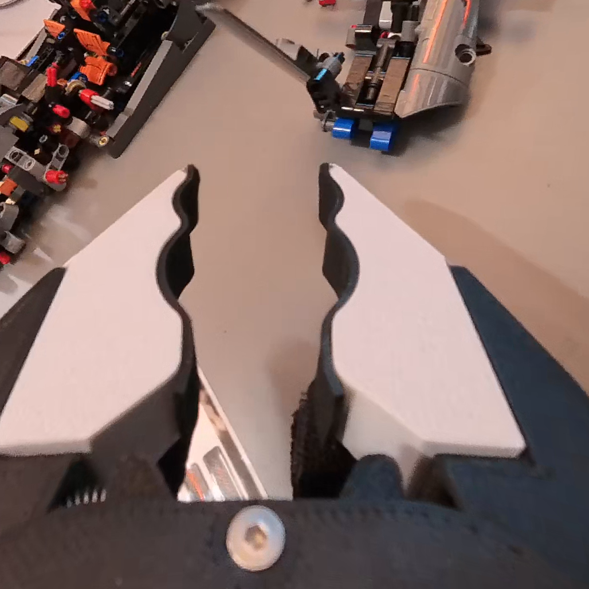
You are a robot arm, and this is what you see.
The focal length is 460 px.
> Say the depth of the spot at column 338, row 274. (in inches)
4.1 inches
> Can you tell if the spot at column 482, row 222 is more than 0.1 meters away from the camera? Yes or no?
yes
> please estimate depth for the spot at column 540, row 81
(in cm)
18.7 centimeters
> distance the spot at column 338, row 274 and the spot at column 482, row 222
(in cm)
9.9 centimeters
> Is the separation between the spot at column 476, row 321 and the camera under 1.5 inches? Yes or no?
no
